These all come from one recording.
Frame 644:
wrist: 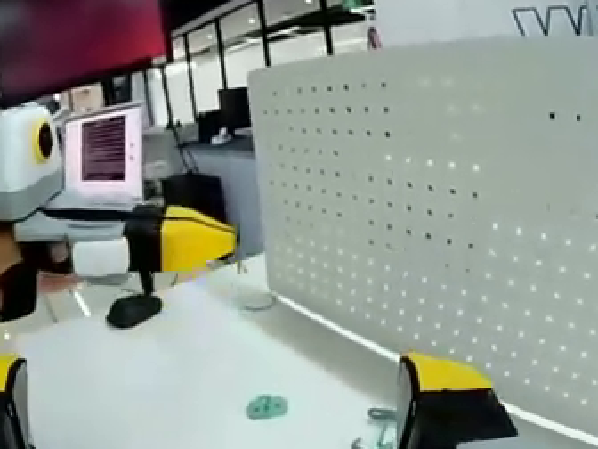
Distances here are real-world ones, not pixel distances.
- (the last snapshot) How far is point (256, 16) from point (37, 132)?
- About 4951 mm
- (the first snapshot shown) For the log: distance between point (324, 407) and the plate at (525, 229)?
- About 280 mm
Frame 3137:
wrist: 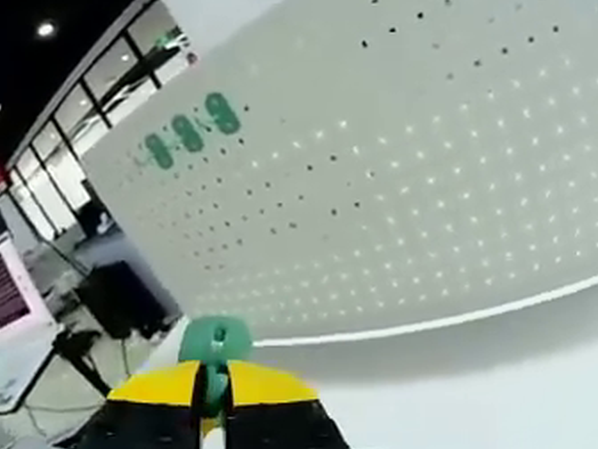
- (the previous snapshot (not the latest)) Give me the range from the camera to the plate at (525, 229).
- About 303 mm
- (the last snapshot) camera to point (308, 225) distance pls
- About 393 mm
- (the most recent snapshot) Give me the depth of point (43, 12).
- About 2638 mm
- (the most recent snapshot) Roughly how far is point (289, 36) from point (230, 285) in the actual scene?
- About 327 mm
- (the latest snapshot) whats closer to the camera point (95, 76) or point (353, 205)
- Point (353, 205)
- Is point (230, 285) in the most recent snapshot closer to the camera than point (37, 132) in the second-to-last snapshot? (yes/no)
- No
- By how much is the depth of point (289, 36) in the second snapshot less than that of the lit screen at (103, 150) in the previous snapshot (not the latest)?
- 536 mm
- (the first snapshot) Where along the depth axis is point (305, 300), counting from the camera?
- About 577 mm
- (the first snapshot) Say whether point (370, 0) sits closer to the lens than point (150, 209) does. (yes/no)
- No
